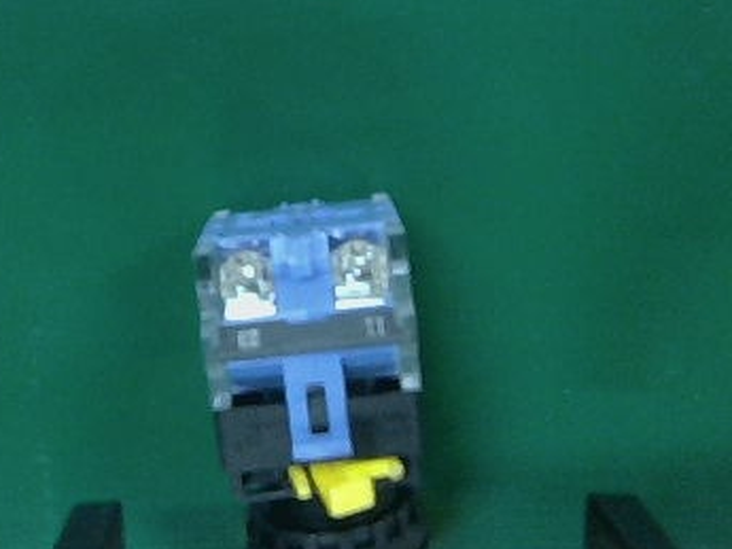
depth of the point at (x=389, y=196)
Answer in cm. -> about 16.2cm
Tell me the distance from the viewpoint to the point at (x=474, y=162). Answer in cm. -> about 16.1cm
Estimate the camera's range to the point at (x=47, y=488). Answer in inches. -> about 6.8in
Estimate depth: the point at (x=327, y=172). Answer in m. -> about 0.161m
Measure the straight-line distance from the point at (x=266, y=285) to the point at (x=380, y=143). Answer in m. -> about 0.032m
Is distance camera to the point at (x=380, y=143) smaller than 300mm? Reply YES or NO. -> YES
